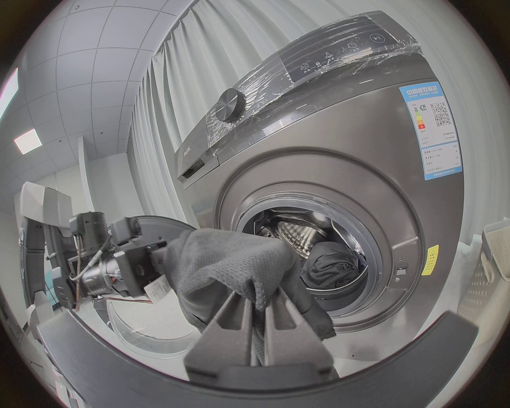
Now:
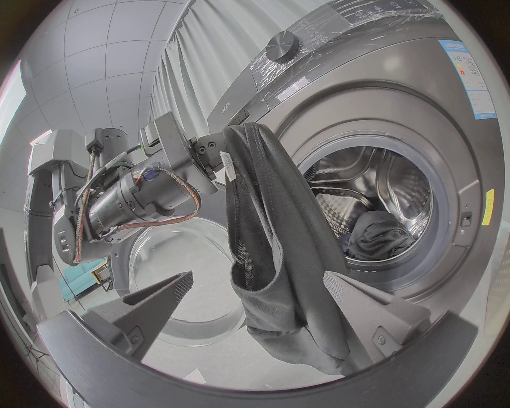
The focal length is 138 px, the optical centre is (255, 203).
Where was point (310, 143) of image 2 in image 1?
[252, 197]
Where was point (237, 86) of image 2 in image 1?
[195, 134]
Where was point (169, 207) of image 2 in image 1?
moved
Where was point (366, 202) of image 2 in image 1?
[323, 233]
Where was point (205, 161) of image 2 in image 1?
moved
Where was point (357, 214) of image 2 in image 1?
[316, 240]
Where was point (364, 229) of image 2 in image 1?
[315, 259]
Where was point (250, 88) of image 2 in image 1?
[205, 140]
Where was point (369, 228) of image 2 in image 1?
[319, 258]
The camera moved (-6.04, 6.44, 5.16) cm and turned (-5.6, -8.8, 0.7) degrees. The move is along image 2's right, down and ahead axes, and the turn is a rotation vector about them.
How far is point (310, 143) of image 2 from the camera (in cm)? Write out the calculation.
Same point in image 1: (252, 197)
Lens distortion: too large to triangulate
Estimated depth ≈ 21.6 cm
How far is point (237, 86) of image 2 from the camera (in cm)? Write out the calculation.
Same point in image 1: (195, 134)
Lens distortion: too large to triangulate
Estimated depth ≈ 24.5 cm
